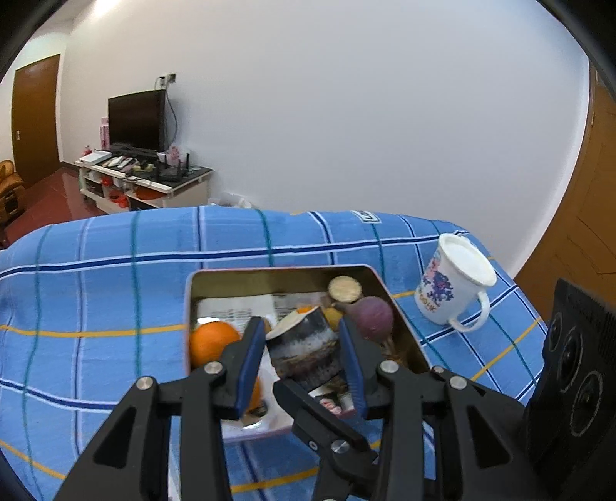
Input: How far back from the lens is the spot at <244, 395>?
Output: Its depth is about 7 centimeters.
Input: Roughly how much farther back than the spot at <291, 458> is the spot at <286, 308>?
Output: That's about 12 centimeters.
Input: Estimate the true distance between the spot at <291, 458> and the spot at <469, 253>.
Output: Roughly 32 centimeters.
Input: Note to self: check how much farther the spot at <105, 273> is from the camera than the spot at <254, 324>.
Output: 9 centimeters more distance.
Input: what is distance of the spot at <371, 414> to the camera
Output: About 7 centimeters.
